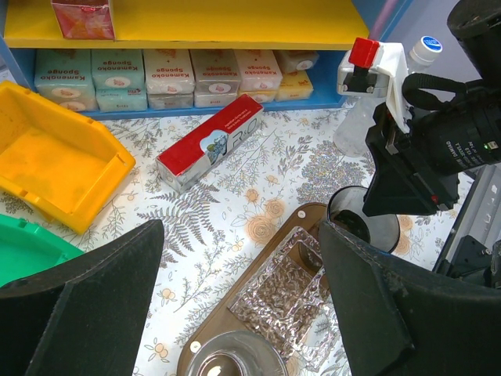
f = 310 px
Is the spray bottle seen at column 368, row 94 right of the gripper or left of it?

right

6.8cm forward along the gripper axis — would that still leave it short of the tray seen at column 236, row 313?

no

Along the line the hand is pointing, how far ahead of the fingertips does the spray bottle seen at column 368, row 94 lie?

approx. 13.4cm

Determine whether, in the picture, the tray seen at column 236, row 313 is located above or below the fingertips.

below

